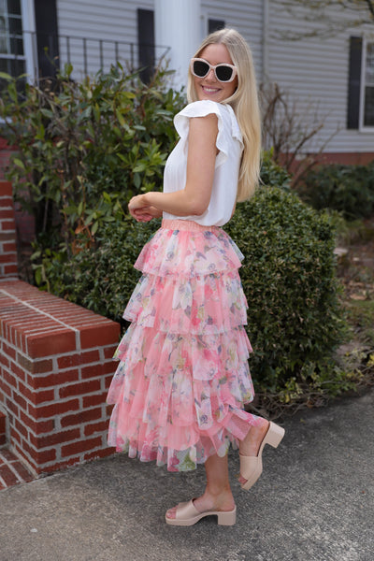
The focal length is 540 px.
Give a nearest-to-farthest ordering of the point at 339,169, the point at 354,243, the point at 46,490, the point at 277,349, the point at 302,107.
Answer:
the point at 46,490
the point at 277,349
the point at 354,243
the point at 339,169
the point at 302,107

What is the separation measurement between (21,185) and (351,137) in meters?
9.67

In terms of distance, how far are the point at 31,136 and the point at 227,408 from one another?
2.97 meters

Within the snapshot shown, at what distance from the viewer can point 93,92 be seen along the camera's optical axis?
3410 mm

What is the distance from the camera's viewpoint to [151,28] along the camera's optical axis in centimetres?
873

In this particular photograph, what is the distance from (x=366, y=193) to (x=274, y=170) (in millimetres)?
5553

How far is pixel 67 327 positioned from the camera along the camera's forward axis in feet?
8.50

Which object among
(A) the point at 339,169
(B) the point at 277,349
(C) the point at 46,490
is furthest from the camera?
(A) the point at 339,169

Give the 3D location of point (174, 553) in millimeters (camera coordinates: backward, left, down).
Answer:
(-1996, 47, 1013)

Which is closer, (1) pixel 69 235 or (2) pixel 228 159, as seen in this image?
(2) pixel 228 159

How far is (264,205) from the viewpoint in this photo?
3.26m

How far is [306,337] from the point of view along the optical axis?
10.3 ft

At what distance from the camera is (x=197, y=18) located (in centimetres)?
593

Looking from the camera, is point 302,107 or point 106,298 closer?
point 106,298

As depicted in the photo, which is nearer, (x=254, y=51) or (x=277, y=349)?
(x=277, y=349)

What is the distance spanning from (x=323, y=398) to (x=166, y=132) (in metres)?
1.94

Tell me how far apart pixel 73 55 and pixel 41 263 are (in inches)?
198

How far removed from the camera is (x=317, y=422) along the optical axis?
303 centimetres

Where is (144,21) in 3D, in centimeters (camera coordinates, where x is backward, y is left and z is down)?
(-867, 69, -417)

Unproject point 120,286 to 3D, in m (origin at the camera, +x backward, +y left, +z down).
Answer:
(-2.91, 0.36, 0.03)

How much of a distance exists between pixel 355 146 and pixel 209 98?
1103 cm

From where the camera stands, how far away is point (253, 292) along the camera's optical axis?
2.89 metres

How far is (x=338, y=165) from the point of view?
9.45 metres
